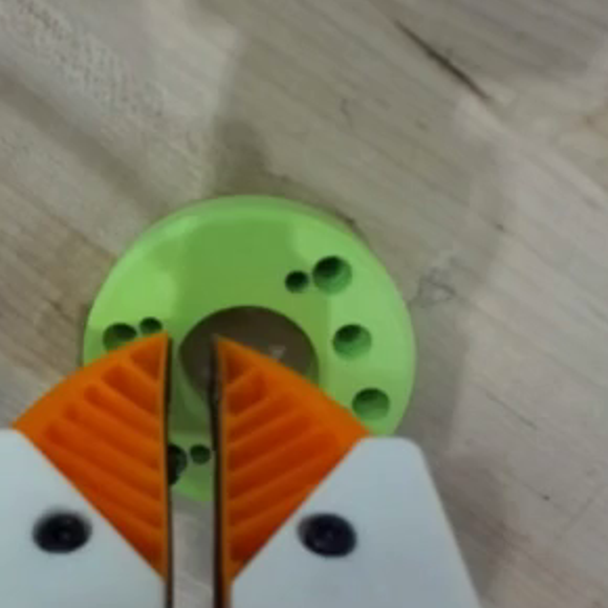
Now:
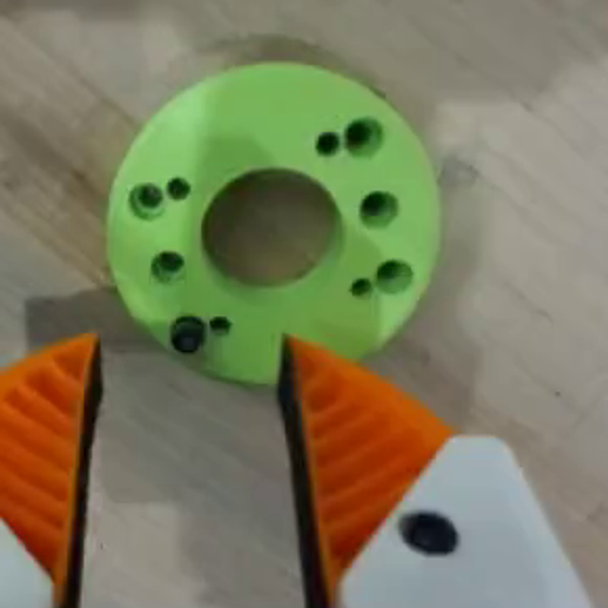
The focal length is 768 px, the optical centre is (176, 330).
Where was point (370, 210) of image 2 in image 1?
[342, 343]
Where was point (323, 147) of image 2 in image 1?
[293, 285]
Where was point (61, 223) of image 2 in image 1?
[41, 349]
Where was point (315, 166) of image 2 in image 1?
[286, 303]
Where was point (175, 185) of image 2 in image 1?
[147, 320]
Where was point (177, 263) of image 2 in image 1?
hidden
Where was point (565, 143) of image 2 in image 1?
[540, 260]
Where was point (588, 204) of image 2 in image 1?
[567, 317]
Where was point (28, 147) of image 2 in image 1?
[4, 280]
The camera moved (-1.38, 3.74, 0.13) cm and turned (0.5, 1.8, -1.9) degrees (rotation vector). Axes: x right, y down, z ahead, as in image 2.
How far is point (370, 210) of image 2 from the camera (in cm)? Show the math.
Same point in image 1: (342, 343)
Lens distortion: small
With the camera's turn undone = (342, 343) rotated by (-0.5, -1.8, 1.9) degrees = (316, 355)
Parallax in y = 355 - 210 = 145 px
Pixels from centre = 355 - 330 = 25 px
Depth = (focal length * move down - pixels from centre * move ahead) / parallax = (768 * 3.74 - 25 * 0.13) / 145 = (2872.32 - 3.25) / 145 = 2869.07 / 145 = 19.8 cm
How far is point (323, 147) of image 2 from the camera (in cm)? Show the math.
Same point in image 1: (293, 285)
Lens distortion: small
With the camera's turn undone = (293, 285) rotated by (-0.5, -1.8, 1.9) degrees = (270, 295)
Parallax in y = 295 - 147 = 148 px
Pixels from centre = 295 - 330 = -35 px
Depth = (focal length * move down - pixels from centre * move ahead) / parallax = (768 * 3.74 - (-35) * 0.13) / 148 = (2872.32 - (-4.55)) / 148 = 2876.87 / 148 = 19.4 cm
